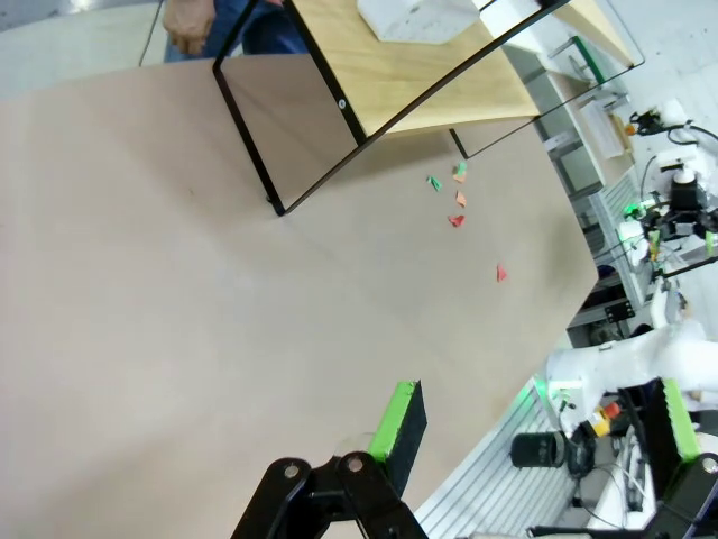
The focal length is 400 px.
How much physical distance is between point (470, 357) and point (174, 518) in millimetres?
525

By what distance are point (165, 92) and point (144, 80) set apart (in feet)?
0.105

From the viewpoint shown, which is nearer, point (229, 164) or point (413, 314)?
point (229, 164)

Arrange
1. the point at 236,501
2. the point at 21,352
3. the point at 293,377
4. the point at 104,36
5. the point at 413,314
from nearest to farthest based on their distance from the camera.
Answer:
1. the point at 21,352
2. the point at 236,501
3. the point at 293,377
4. the point at 413,314
5. the point at 104,36

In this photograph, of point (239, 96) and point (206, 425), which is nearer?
point (206, 425)

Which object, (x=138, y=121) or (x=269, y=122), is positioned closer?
(x=138, y=121)

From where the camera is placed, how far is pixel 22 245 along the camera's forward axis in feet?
0.818

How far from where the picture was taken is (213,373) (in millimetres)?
351

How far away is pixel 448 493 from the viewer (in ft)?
2.228

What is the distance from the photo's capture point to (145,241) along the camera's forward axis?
1.109 ft

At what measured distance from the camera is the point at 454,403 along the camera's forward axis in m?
0.603

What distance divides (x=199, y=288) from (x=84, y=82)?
0.271 meters

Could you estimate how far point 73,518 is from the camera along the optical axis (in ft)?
0.705

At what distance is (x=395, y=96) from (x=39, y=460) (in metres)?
0.448

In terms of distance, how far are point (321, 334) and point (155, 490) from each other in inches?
9.85

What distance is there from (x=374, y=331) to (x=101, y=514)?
38.2cm

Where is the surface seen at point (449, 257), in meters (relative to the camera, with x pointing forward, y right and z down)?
(0.721, 0.149, -0.060)

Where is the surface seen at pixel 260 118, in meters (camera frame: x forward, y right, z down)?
(0.496, -0.142, -0.230)

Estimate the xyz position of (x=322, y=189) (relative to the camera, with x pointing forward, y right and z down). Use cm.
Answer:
(53.4, -6.1, -13.7)

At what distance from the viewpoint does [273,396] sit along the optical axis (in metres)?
0.389

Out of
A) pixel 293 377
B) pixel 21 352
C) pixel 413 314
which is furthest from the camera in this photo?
pixel 413 314

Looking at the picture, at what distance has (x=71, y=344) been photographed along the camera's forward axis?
10.35 inches

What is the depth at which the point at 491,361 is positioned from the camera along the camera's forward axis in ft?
2.345
